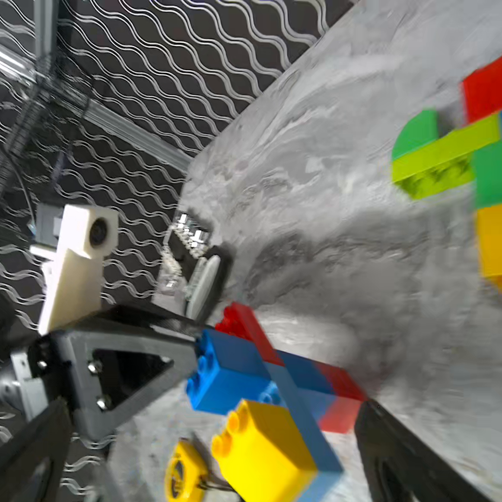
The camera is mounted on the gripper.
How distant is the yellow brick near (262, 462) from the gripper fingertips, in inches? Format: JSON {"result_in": 1.9}
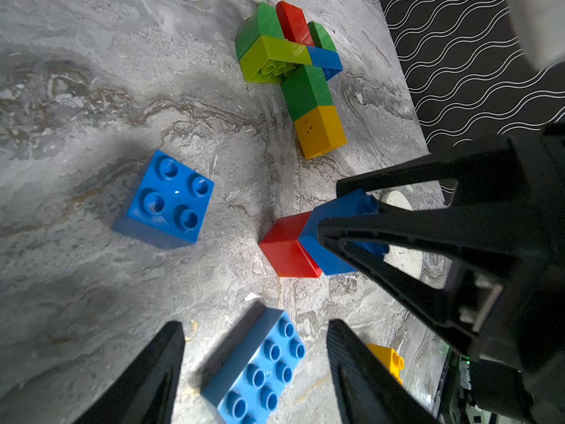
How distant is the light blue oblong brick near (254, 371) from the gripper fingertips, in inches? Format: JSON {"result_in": 2.1}
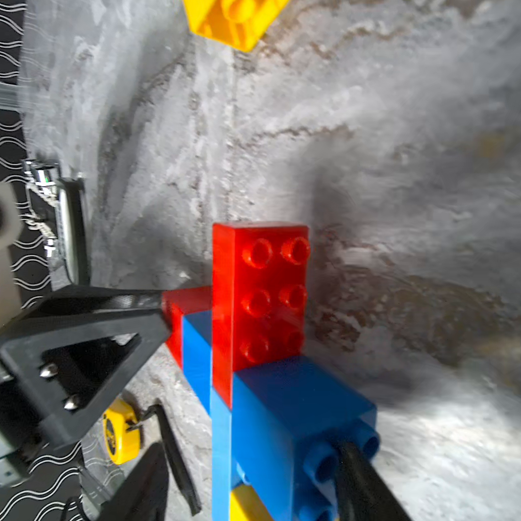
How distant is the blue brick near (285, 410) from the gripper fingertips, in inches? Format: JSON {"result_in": 0.6}
